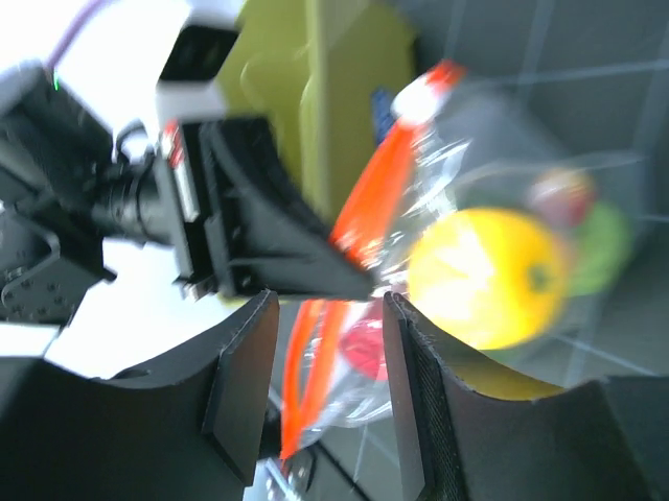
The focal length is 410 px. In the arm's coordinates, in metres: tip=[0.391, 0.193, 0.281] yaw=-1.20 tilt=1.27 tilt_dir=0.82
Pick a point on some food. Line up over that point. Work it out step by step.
Food: at (486, 266)
Where the gripper would land: (473, 304)
Error right in the image ≈ 0.011 m
Error up in the image ≈ 0.017 m
Image right, in the arm's axes = (cos(yaw), sin(yaw)) = (cos(-1.20), sin(-1.20)) = (0.362, -0.932)
Image up, in the arm's axes = (-sin(yaw), cos(yaw)) = (0.932, 0.362)
Move = error right × image right + error up × image up = 0.011 × (0.362, -0.932) + 0.017 × (0.932, 0.362) = (0.020, -0.004) m
New position = tip + move = (0.391, 0.193) + (0.020, -0.004) = (0.411, 0.189) m
Length of the move = √(0.020² + (-0.004)²) = 0.02040 m
Already lined up (within 0.02 m)? 0.02040 ≥ 0.02, so no
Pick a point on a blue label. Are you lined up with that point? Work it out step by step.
Blue label: at (382, 98)
Where the gripper would land: (473, 304)
Error right in the image ≈ -0.152 m
Error up in the image ≈ 0.206 m
Image right, in the arm's axes = (cos(yaw), sin(yaw)) = (cos(-1.20), sin(-1.20)) = (0.362, -0.932)
Image up, in the arm's axes = (-sin(yaw), cos(yaw)) = (0.932, 0.362)
Move = error right × image right + error up × image up = -0.152 × (0.362, -0.932) + 0.206 × (0.932, 0.362) = (0.137, 0.216) m
New position = tip + move = (0.391, 0.193) + (0.137, 0.216) = (0.528, 0.409) m
Length of the move = √(0.137² + 0.216²) = 0.256 m
Lined up (within 0.02 m)? 0.256 ≥ 0.02, so no
